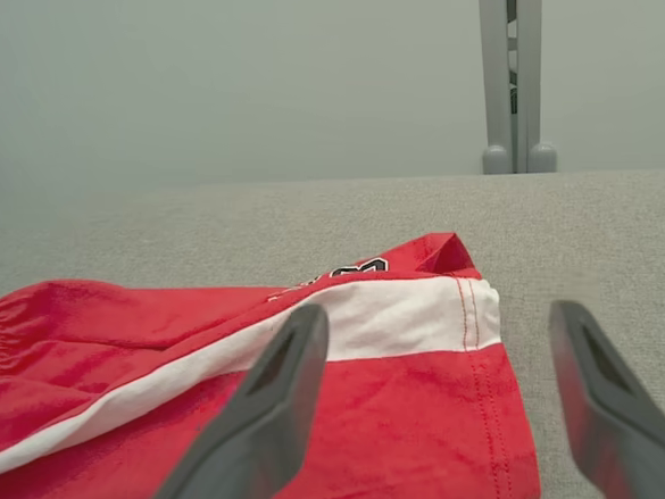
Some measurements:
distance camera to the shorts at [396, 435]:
8.9 in
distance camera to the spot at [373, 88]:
32.5 in
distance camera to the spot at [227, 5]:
32.3 in
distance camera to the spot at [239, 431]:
3.2 in
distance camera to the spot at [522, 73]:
29.5 in
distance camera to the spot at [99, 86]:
37.9 in
